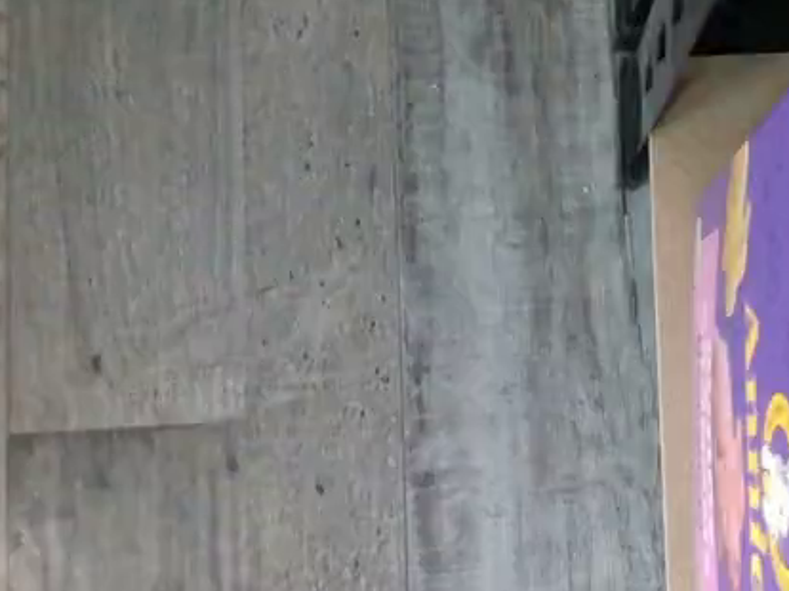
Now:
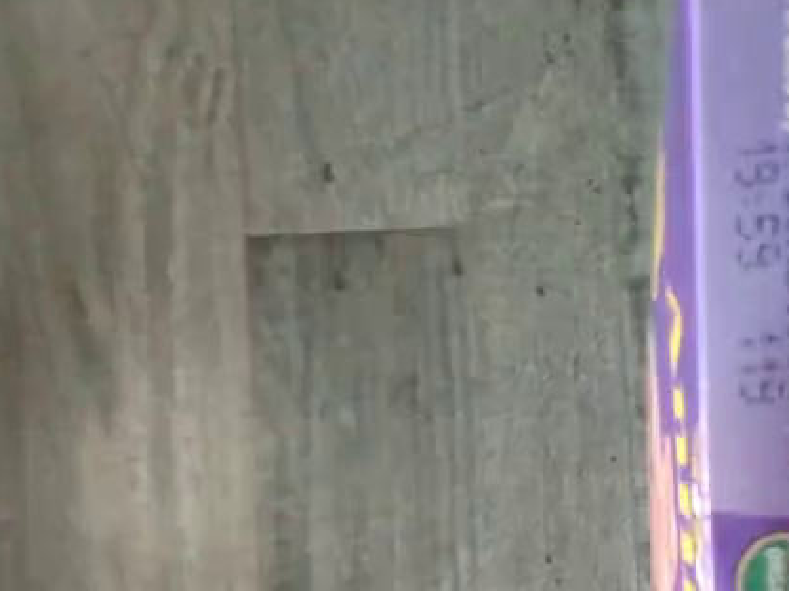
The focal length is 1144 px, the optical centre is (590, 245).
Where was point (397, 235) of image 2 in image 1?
[168, 431]
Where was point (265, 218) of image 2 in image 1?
[30, 414]
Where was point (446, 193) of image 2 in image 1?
[223, 385]
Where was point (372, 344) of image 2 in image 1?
[137, 547]
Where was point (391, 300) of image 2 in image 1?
[160, 499]
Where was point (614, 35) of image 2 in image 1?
[406, 219]
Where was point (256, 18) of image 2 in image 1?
[30, 202]
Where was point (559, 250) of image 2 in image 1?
[342, 444]
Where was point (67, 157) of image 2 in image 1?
out of view
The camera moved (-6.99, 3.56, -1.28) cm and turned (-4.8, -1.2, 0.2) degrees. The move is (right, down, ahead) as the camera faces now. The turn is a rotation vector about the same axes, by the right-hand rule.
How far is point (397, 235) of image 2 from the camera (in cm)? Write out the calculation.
Match in image 1: (168, 431)
Lens distortion: small
Corrected for the turn = (168, 431) rotated by (4.8, 1.2, -0.2) degrees = (200, 334)
Disparity in x = 200 − 397 = -197 px
Pixels from centre = 200 − 590 = -390 px
Depth = (focal length × move right − pixels from centre × move ahead) ÷ disparity = (1144 × (-6.99) − (-390) × (-1.28)) ÷ (-197) = (-7996.56 − 499.2) ÷ (-197) = -8495.76 ÷ (-197) = 43.1 cm
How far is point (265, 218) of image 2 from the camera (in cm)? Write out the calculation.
Match in image 1: (30, 414)
Lens distortion: small
Corrected for the turn = (30, 414) rotated by (4.8, 1.2, -0.2) degrees = (65, 318)
Disparity in x = 65 − 265 = -200 px
Pixels from centre = 65 − 590 = -525 px
Depth = (focal length × move right − pixels from centre × move ahead) ÷ disparity = (1144 × (-6.99) − (-525) × (-1.28)) ÷ (-200) = (-7996.56 − 672) ÷ (-200) = -8668.56 ÷ (-200) = 43.3 cm
